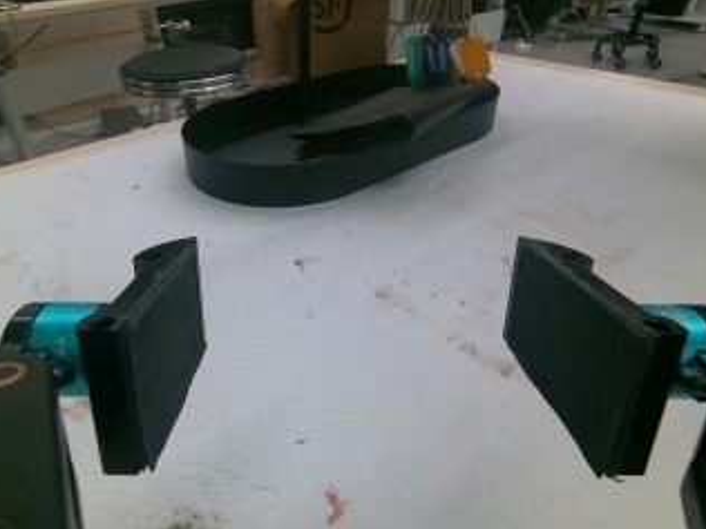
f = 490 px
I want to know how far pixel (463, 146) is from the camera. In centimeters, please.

Its depth is about 40.7 centimeters.

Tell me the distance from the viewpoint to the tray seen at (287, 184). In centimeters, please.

30.8 centimeters, roughly.

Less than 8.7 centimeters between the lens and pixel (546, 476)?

no

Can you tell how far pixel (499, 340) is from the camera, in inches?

The camera is 8.8 inches from pixel (499, 340).

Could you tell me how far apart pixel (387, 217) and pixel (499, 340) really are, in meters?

0.117 meters or so.

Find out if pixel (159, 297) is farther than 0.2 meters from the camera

no

